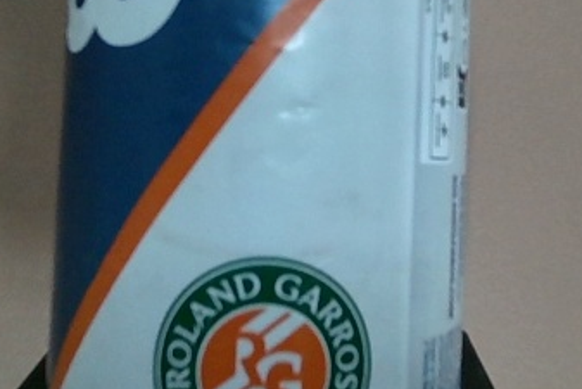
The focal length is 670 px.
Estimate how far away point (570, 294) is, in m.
0.20
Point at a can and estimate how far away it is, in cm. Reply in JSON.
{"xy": [256, 318], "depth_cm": 8.9}
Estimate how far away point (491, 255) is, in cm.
19.7
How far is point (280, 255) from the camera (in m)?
0.09
